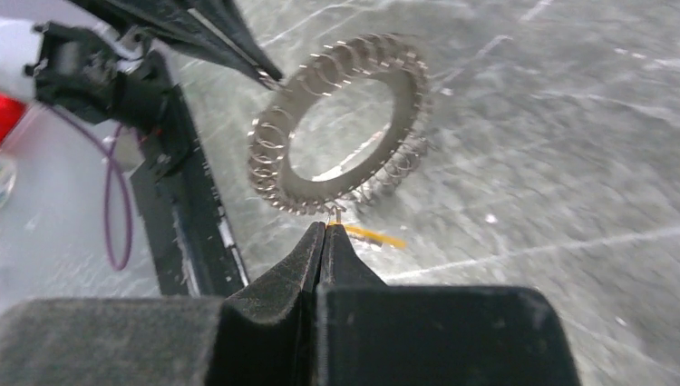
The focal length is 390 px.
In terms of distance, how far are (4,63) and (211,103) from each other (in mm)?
196

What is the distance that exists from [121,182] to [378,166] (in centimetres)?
39.3

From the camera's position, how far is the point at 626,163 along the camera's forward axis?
25.2 cm

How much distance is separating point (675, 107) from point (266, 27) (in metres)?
0.394

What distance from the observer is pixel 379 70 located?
8.85 inches

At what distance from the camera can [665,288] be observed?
0.755 ft

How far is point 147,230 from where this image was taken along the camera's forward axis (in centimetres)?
48.4

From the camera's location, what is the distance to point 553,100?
0.925 ft

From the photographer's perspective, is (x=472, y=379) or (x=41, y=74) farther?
(x=41, y=74)

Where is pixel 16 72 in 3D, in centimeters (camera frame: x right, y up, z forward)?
(-31.2, 11.6, 37.6)

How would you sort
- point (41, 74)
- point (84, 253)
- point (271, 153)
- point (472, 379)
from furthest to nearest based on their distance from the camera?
point (84, 253) > point (41, 74) > point (271, 153) > point (472, 379)

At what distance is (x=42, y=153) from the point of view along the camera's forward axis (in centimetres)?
68.6

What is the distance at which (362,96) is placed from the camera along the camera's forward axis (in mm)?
368

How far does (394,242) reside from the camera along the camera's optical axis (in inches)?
12.69

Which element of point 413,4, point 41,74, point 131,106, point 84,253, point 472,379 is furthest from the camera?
point 84,253

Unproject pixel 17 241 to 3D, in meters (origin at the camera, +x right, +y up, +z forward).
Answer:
(-0.545, -0.081, 0.664)

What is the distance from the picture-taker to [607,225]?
0.251m

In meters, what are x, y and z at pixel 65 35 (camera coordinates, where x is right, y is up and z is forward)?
(-0.283, 0.162, 0.400)

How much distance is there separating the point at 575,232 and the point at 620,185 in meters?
0.041

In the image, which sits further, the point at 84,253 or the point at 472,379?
the point at 84,253

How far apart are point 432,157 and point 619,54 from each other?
146 mm

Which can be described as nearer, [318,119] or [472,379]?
[472,379]

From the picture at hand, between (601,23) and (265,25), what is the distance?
1.116 feet
